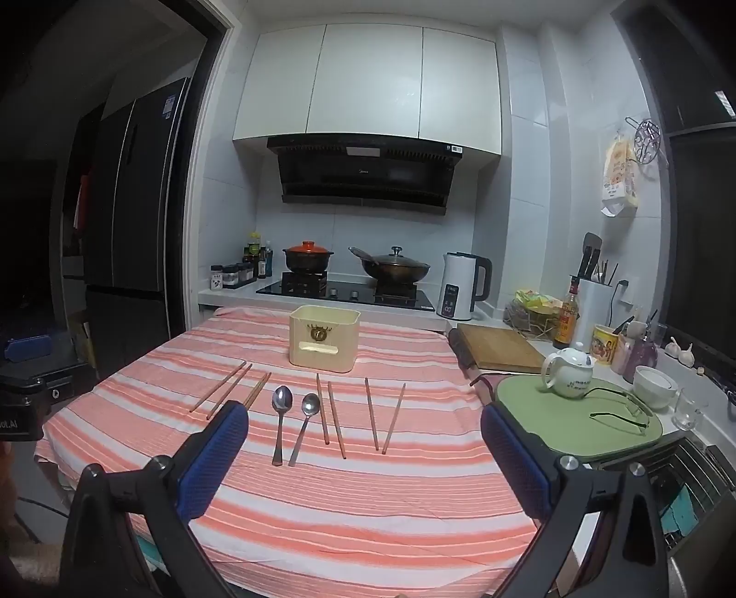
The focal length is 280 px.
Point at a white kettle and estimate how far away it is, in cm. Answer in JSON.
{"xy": [458, 297], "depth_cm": 97.3}
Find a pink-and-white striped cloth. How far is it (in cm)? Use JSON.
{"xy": [425, 518], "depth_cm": 28.6}
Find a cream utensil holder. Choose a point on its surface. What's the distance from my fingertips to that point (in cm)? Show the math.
Where the fingertips would meet: pixel (365, 395), depth ≈ 12.9 cm
Cream utensil holder: pixel (323, 335), depth ≈ 64.7 cm
Ahead = object depth − fingertip depth = 64.7 − 12.9 = 51.8 cm
Right of the fingertips ≈ -9.3 cm
Down from the fingertips ≈ 0.3 cm
Straight-line distance = √(ahead² + right² + down²) = √(51.8² + (-9.3)² + 0.3²) = 52.6 cm
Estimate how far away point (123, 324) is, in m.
1.089
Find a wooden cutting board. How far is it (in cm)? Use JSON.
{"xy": [502, 349], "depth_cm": 67.5}
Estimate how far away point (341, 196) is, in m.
1.363
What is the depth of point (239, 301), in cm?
104.4
